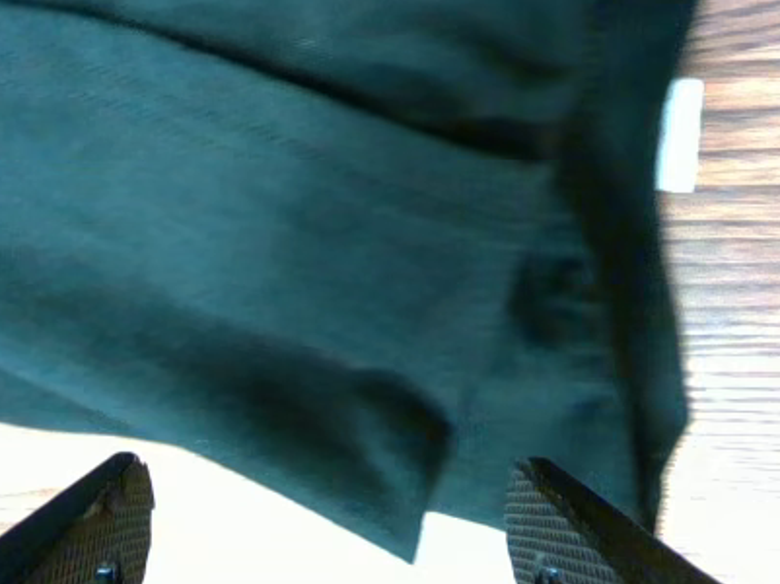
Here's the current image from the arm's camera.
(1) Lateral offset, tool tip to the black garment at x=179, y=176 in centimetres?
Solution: left by 3.9
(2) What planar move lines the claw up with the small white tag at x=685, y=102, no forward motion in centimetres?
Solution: right by 7.7, up by 4.5
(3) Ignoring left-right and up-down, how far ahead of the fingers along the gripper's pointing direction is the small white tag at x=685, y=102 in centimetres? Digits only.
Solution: 6.6
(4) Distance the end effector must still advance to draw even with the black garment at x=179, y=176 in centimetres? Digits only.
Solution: 8.9
